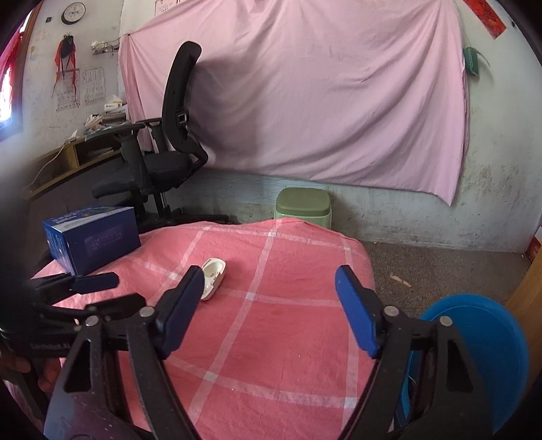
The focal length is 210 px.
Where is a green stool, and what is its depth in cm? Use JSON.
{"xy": [303, 204], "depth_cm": 83.1}
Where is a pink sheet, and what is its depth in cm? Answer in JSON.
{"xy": [305, 91], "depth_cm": 76.5}
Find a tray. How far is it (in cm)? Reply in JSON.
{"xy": [213, 277], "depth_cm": 21.1}
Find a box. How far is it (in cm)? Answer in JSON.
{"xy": [91, 237], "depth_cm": 21.8}
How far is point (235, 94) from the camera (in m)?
0.852
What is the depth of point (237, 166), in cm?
102.4
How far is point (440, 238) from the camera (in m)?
0.885
